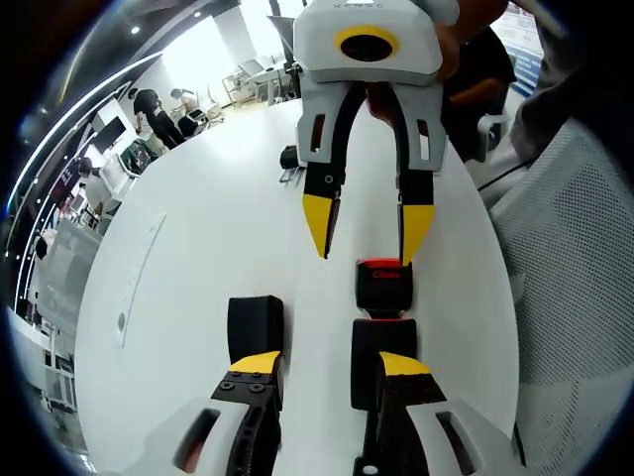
Q: What's the range from the camera to pixel (x=316, y=337)?
A: 18.0 centimeters
Q: Estimate depth: pixel (x=258, y=80).
A: 131.3 centimeters
Q: What distance separates pixel (x=288, y=206) from the camera?
A: 26.6 centimeters
Q: Is pixel (x=394, y=150) more than 10 centimeters from where the picture was taken?
A: yep
Q: How much farther from the camera is pixel (x=271, y=188) than pixel (x=460, y=216)?
A: 8.4 centimeters
Q: How far back from the lens is pixel (x=259, y=194)?
A: 29.4 centimeters
Q: Straight-line distance, pixel (x=394, y=150) to pixel (x=460, y=216)?
A: 14.9 centimeters
